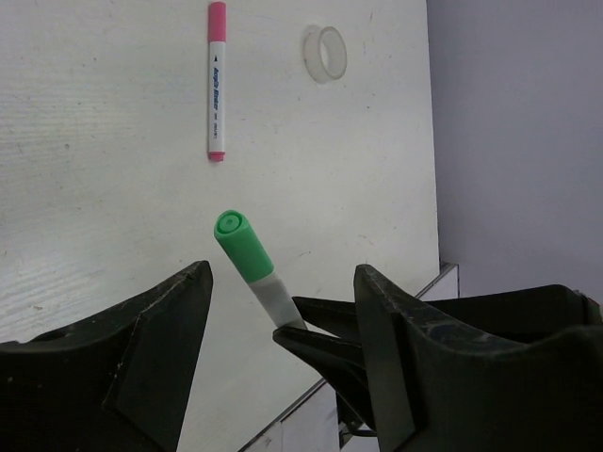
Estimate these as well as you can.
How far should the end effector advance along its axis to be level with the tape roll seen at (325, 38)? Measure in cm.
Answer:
31.4cm more.
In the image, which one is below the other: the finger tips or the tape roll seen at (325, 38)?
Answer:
The finger tips appear below the tape roll seen at (325, 38) in the image.
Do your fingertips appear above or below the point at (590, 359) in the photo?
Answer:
The fingertips appear above the point at (590, 359) in the photo.
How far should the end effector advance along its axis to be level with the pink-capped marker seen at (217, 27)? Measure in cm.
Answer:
22.1cm more.
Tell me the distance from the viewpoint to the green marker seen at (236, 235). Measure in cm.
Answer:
Estimated at 12.3cm.
